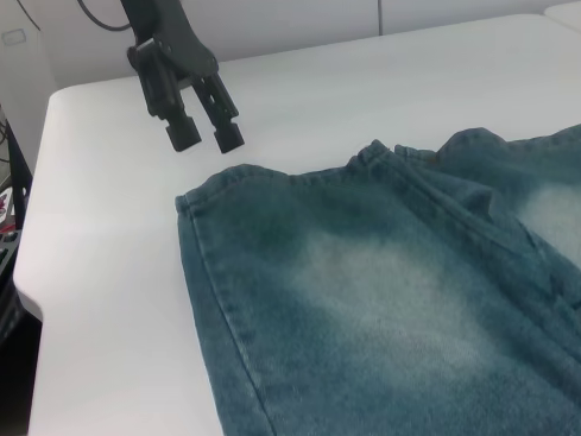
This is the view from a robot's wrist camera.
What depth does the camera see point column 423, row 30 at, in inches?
33.5

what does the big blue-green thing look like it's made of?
denim fabric

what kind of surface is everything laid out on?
it's a smooth white tabletop with rounded corners.

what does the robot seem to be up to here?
handling or folding clothing

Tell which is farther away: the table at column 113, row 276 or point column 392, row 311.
table at column 113, row 276

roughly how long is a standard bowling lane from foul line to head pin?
about 60 feet (18 m)

